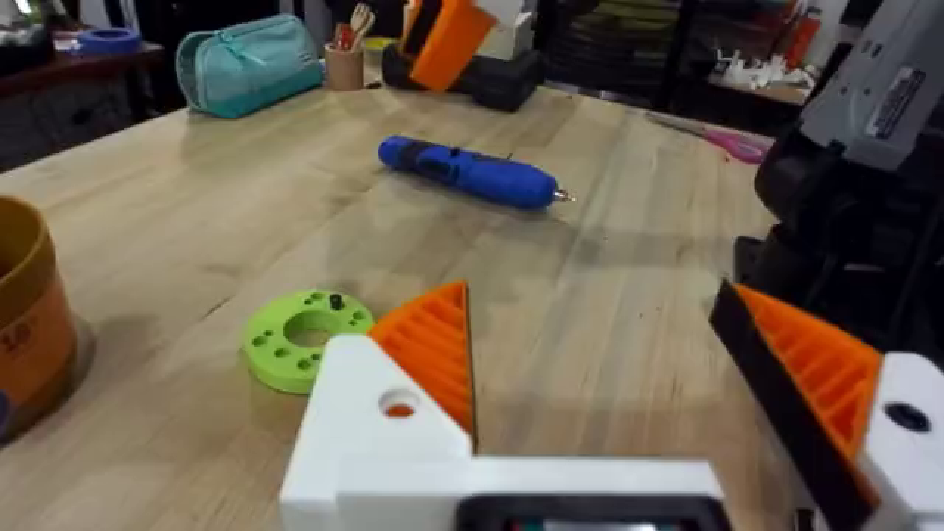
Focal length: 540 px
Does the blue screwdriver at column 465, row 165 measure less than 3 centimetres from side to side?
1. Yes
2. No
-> 2
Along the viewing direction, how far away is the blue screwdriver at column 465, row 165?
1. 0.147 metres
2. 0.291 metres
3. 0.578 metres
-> 3
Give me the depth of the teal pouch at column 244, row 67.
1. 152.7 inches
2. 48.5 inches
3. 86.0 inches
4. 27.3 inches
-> 4
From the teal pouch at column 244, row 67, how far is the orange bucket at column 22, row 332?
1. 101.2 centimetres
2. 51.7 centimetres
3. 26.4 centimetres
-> 2
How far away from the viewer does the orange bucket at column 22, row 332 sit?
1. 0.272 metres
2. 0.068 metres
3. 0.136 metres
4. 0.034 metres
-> 1
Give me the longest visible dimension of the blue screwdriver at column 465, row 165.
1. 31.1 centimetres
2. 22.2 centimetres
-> 2
